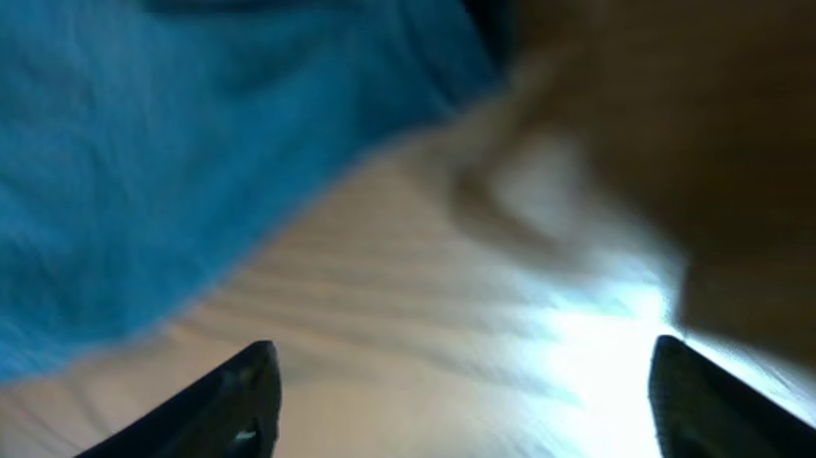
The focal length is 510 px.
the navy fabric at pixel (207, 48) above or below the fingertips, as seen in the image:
Above.
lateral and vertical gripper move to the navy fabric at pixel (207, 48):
Left by 3 inches / up by 2 inches.
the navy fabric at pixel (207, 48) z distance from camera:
6 inches.
